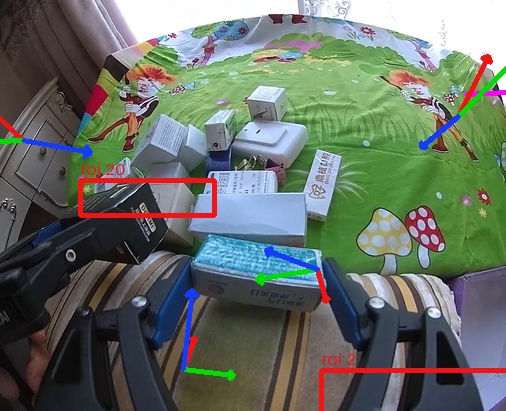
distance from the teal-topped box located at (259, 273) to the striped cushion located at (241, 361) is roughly 5.5 centimetres
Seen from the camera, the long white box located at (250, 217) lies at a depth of 15.3 centimetres.
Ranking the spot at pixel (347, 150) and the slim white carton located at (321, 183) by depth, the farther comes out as the spot at pixel (347, 150).
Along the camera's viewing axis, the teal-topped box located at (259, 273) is 10.2 centimetres out.
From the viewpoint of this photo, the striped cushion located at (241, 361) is 9.7 centimetres away.
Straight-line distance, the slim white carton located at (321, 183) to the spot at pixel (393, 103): 23.1 centimetres.
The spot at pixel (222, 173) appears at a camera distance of 20.9 centimetres.
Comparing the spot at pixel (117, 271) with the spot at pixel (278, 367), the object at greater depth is the spot at pixel (117, 271).
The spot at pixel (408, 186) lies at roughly 20.4 centimetres from the camera.
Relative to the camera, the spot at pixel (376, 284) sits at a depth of 13.6 centimetres.
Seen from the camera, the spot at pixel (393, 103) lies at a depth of 27.2 centimetres.
